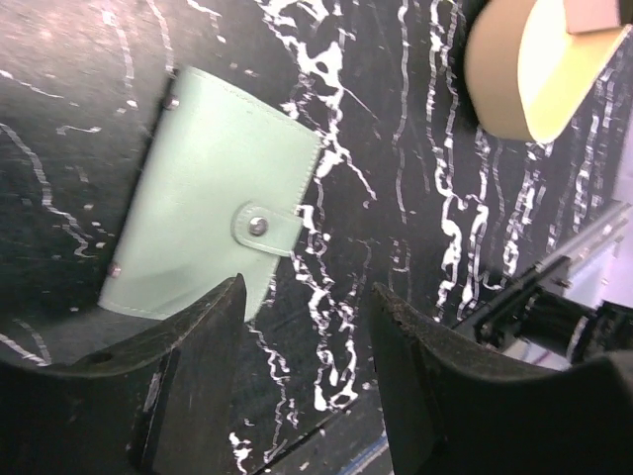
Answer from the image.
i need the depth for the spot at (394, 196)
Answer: 26.2 cm
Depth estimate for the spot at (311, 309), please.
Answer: 24.6 cm
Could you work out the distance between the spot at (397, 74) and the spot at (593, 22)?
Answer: 20.3 cm
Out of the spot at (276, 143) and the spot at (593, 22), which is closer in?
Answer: the spot at (276, 143)
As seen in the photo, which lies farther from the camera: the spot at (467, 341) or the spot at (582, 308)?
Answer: the spot at (582, 308)
